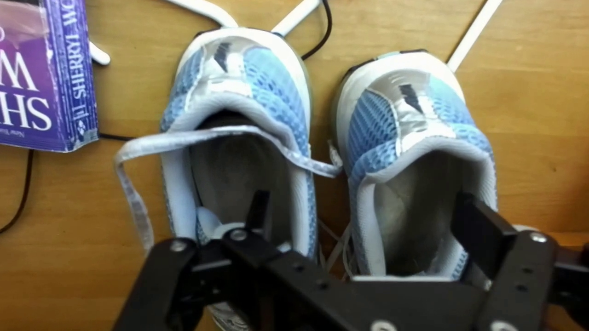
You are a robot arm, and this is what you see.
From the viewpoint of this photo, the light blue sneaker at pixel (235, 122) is 0.135 meters away.
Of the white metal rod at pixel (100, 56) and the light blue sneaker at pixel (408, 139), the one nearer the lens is the light blue sneaker.
